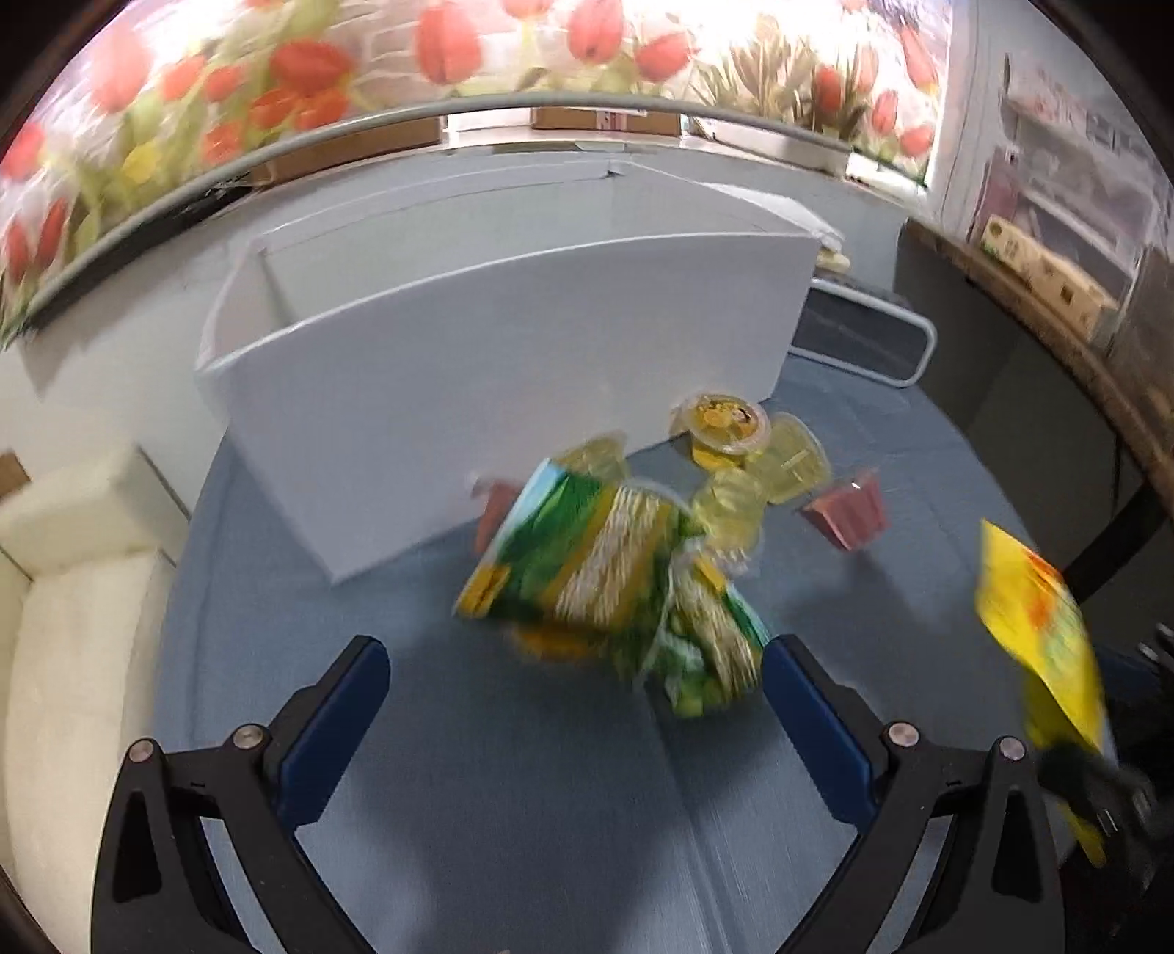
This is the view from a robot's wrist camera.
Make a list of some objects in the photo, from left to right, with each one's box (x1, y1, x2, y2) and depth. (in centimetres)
- white box: [197, 158, 819, 580]; 12.4 cm
- green snack packet: [456, 462, 768, 716]; 13.6 cm

